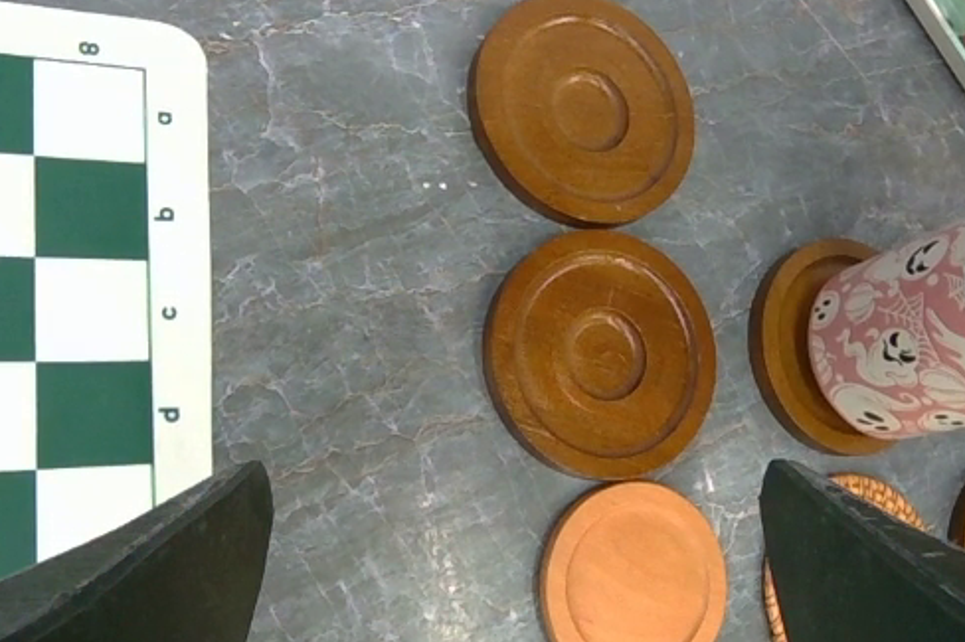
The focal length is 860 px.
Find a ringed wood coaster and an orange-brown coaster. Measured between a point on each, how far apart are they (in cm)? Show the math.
Ringed wood coaster: pixel (578, 101), depth ≈ 38.7 cm
Orange-brown coaster: pixel (631, 565), depth ≈ 36.6 cm
Offset across the image ≈ 20.7 cm
Depth offset = 38.7 - 36.6 = 2.1 cm
Straight-line distance = √(offset across the image² + depth offset²) = √(20.7² + 2.1²) = 20.8 cm
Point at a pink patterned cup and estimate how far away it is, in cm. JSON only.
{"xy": [940, 322], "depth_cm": 33.1}
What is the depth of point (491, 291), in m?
0.364
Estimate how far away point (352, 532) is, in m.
0.329
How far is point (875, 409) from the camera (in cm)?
38.6
